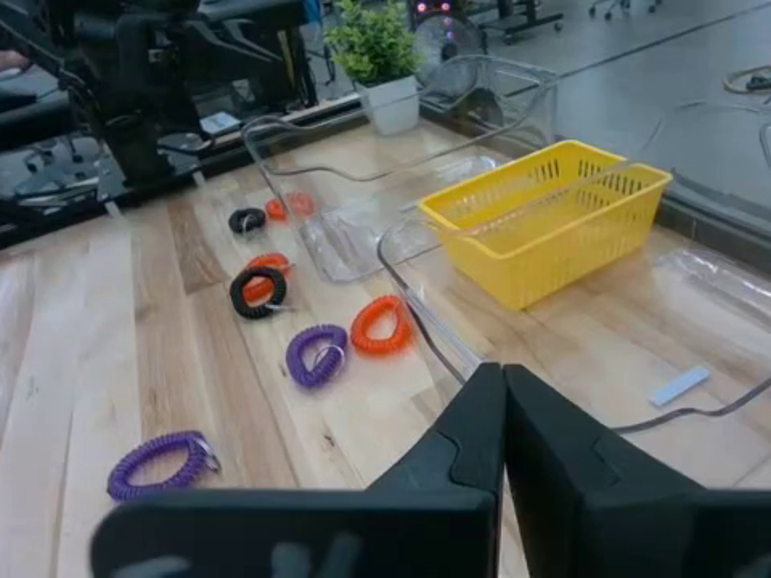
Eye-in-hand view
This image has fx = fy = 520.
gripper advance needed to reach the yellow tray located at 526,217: 34cm
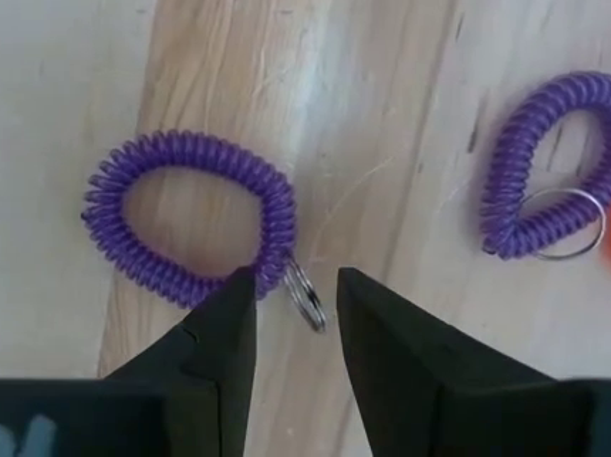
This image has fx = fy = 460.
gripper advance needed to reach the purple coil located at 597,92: 4cm
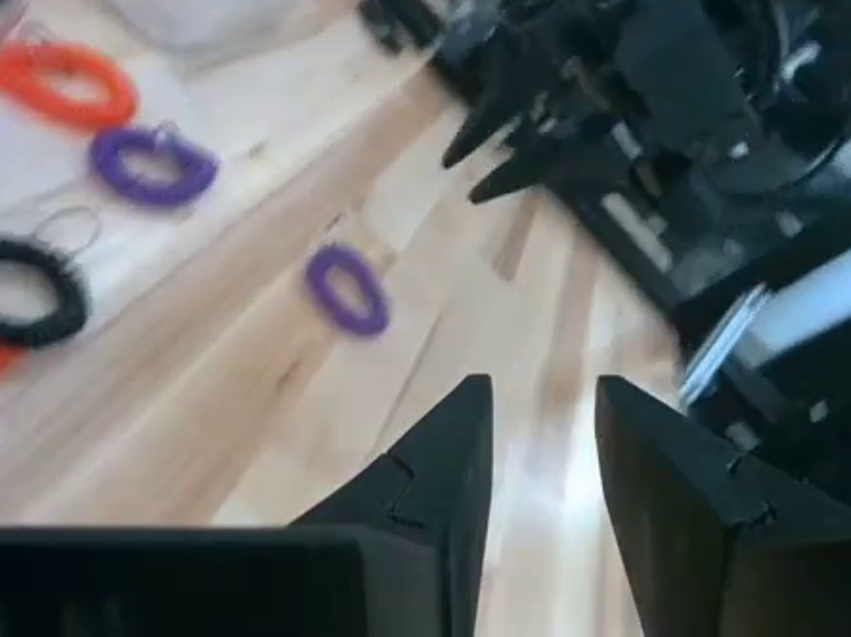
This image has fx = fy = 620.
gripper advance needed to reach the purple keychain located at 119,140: 19cm
